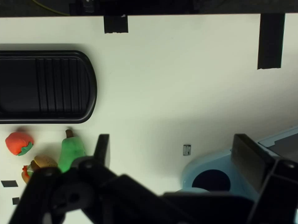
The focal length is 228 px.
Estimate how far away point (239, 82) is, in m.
0.50
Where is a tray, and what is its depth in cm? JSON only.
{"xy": [35, 121], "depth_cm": 48.8}
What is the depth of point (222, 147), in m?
0.54
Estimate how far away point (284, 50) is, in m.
0.48
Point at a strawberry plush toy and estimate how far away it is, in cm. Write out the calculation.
Position in the image: (18, 143)
Opposite edges: (10, 133), (27, 151)
Apparent span = √((27 − 10)² + (151 − 133)²) = 25 px
True span ≈ 5.2 cm
Distance = focal length × true span ÷ apparent span = 228 × 5.2 ÷ 25 = 47.4 cm
